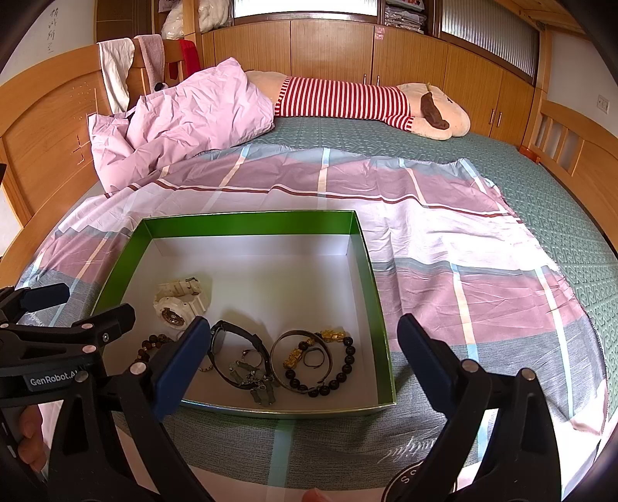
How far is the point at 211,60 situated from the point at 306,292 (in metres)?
1.241

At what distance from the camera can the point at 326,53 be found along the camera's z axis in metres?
0.818

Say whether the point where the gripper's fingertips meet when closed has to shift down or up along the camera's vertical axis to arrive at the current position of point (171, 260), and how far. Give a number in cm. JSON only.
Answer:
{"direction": "up", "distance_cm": 2.4}

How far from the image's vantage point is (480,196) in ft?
1.395

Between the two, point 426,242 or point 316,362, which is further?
point 426,242

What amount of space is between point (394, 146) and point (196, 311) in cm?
66.8

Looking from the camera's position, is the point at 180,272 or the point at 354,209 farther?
the point at 354,209

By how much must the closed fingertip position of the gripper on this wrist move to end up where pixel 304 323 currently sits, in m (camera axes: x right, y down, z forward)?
(-0.001, 0.040, 0.118)

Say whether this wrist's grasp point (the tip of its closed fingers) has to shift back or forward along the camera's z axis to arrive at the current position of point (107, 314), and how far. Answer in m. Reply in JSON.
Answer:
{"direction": "back", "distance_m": 0.029}

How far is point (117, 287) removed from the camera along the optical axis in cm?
20.8

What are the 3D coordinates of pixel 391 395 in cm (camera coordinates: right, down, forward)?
(5.8, 9.6, 13.1)

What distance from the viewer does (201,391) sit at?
0.619 feet

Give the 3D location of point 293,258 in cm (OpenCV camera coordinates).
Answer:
(-1.4, 0.9, 30.6)

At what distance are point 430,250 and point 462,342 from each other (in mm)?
148

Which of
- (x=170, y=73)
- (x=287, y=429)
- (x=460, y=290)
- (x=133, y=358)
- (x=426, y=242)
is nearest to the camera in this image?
(x=287, y=429)

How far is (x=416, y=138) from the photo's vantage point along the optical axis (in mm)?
714

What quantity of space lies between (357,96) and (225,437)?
3.380ft

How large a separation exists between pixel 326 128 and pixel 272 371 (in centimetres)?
75.1

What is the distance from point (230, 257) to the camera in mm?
308

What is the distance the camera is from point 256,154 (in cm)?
53.0

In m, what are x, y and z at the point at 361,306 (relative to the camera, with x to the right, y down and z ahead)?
(0.057, 0.055, 0.232)

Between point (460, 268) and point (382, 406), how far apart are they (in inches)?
10.07

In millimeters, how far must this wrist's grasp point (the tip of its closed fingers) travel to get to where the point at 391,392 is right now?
82

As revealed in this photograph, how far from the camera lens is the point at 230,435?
0.160 meters

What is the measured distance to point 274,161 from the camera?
0.513m

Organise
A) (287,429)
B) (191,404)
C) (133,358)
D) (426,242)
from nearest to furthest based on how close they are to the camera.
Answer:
(191,404)
(287,429)
(133,358)
(426,242)

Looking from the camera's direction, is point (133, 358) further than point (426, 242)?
No
